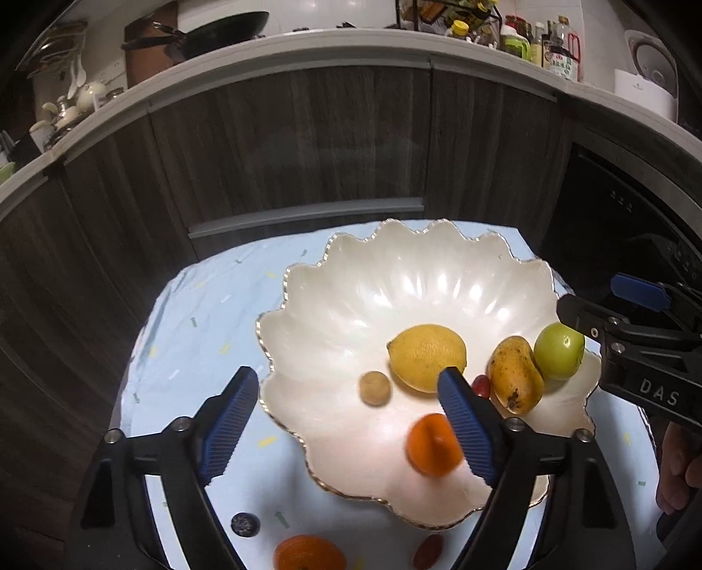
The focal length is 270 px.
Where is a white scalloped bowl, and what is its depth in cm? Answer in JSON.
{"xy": [351, 307], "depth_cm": 26.7}
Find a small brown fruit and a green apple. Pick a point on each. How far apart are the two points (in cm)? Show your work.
Small brown fruit: pixel (375, 388), depth ≈ 19.5 cm
Green apple: pixel (560, 351), depth ≈ 15.5 cm
Offset across the image ≈ 14.2 cm
Depth offset = 19.5 − 15.5 = 4.0 cm
Total distance = √(offset across the image² + depth offset²) = √(14.2² + 4.0²) = 14.8 cm
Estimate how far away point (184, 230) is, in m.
0.56
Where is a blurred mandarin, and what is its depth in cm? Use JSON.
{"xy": [432, 445], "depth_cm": 14.5}
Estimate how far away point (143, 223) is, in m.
0.53
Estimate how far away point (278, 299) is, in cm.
30.0
